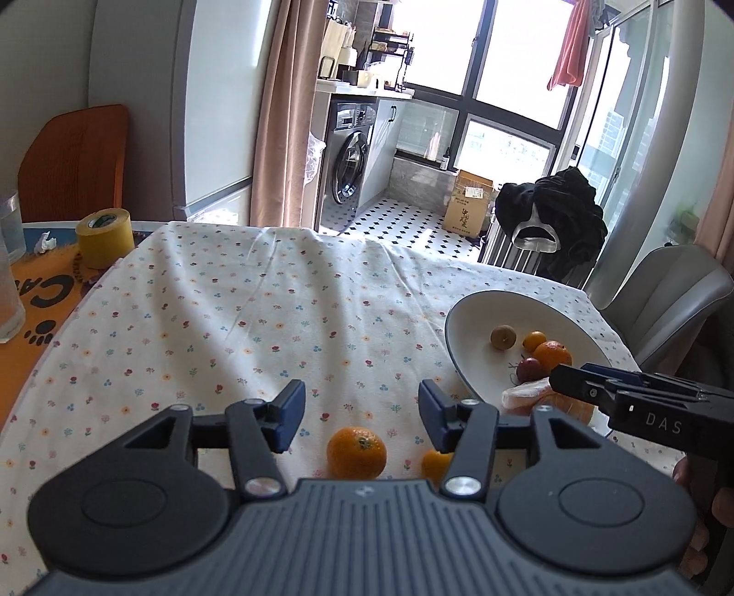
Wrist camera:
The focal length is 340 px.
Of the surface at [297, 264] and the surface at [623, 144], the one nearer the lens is the surface at [297, 264].
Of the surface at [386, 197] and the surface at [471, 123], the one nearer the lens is the surface at [471, 123].
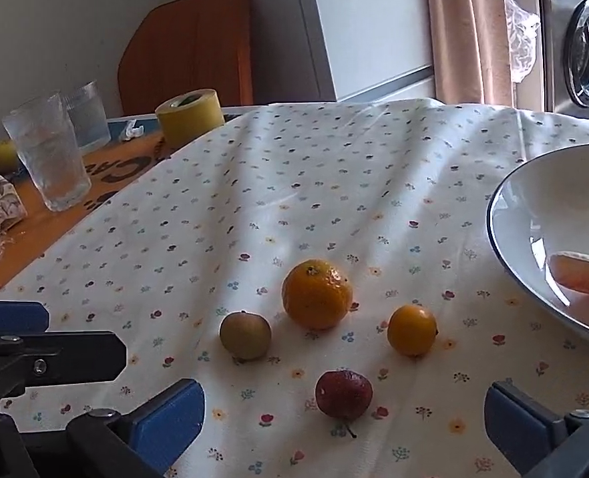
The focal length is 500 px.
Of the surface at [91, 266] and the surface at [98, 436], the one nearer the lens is the surface at [98, 436].
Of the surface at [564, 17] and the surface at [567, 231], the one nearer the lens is the surface at [567, 231].
